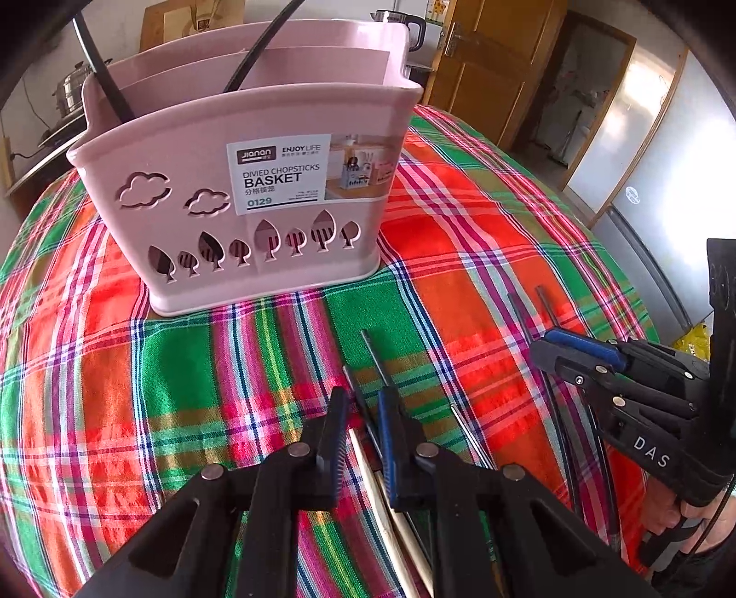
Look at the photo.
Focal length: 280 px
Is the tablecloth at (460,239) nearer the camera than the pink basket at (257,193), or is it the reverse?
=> The pink basket
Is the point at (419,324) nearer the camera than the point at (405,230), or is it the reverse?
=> The point at (419,324)
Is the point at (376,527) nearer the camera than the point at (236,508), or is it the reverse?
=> The point at (236,508)
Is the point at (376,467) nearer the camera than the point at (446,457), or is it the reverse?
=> The point at (446,457)
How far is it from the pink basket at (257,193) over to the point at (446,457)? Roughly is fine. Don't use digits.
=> Twelve centimetres
